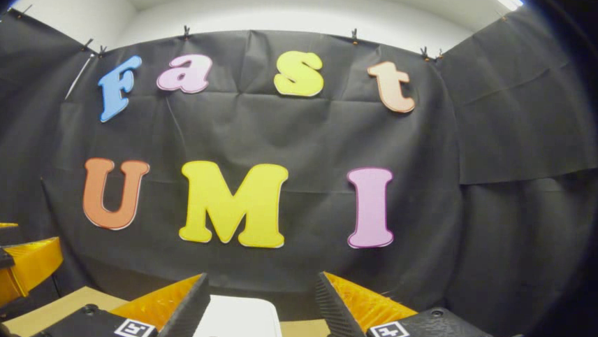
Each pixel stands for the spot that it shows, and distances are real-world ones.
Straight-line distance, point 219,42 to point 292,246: 97.7 cm.
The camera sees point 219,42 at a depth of 80.0 cm.
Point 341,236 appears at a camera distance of 67.9 cm.
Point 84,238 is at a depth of 49.6 cm.
